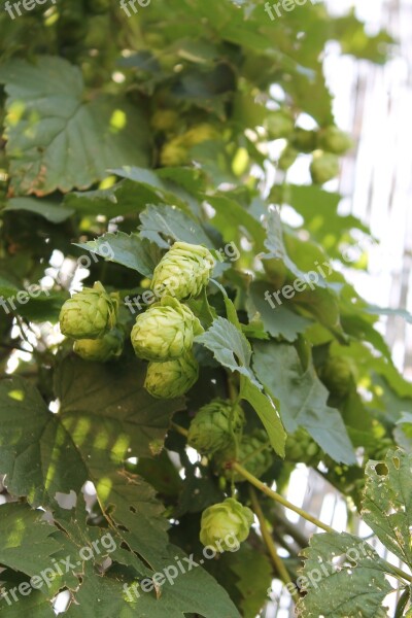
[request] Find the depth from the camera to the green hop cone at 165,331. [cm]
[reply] ~55.2cm.
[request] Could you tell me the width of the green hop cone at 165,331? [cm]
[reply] ~2.9cm.
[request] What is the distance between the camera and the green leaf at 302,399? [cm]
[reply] ~64.3cm.
